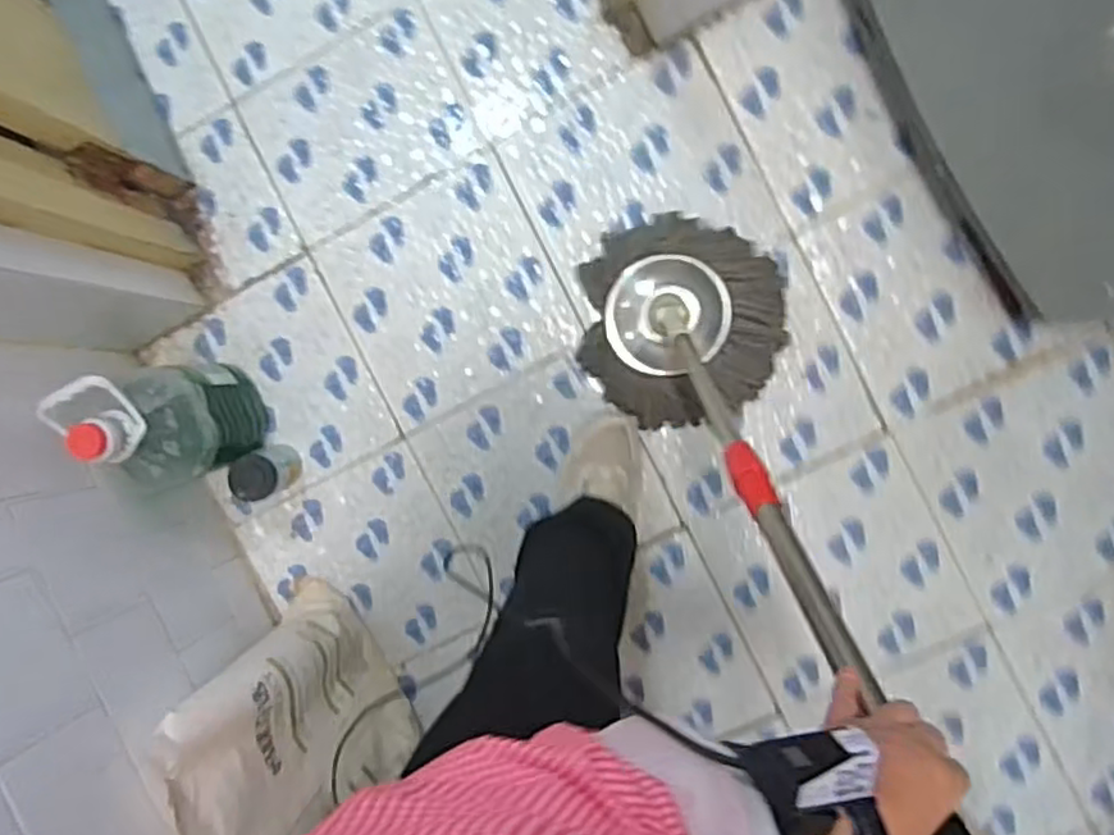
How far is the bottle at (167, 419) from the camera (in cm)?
102.7
